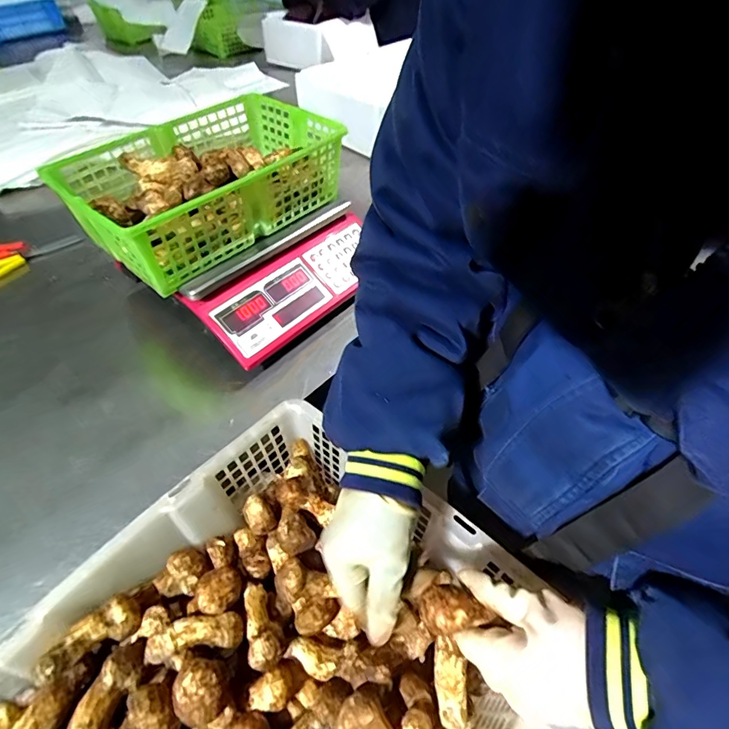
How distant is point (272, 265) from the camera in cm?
61.2

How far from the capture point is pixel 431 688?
0.395 meters

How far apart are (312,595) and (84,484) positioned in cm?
27.7

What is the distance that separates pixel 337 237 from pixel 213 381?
0.281m

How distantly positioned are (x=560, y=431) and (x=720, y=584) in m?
0.133

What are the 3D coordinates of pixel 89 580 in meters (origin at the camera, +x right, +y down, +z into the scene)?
(-0.245, 0.193, 0.396)

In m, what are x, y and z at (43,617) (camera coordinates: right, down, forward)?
(-0.268, 0.212, 0.372)

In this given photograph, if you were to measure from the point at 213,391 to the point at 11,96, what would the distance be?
0.961m

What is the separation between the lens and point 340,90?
1.120 m

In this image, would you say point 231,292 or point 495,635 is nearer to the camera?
point 495,635

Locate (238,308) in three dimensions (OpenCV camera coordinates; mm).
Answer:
(-164, -73, 574)

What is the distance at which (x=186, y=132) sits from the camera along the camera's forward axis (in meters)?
0.634

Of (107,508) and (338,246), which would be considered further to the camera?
(338,246)

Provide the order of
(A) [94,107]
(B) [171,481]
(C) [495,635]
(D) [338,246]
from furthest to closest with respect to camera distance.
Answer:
(A) [94,107], (D) [338,246], (B) [171,481], (C) [495,635]

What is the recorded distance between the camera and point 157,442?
52.0 centimetres

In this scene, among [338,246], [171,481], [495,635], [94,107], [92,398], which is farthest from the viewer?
[94,107]

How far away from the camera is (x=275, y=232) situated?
2.016 ft

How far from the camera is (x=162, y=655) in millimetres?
383

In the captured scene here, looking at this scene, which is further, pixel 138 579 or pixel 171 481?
pixel 171 481

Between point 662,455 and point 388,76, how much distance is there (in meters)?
1.310

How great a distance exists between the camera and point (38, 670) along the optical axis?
350 millimetres

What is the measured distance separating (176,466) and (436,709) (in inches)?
13.89

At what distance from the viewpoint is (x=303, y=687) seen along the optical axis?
0.420 m
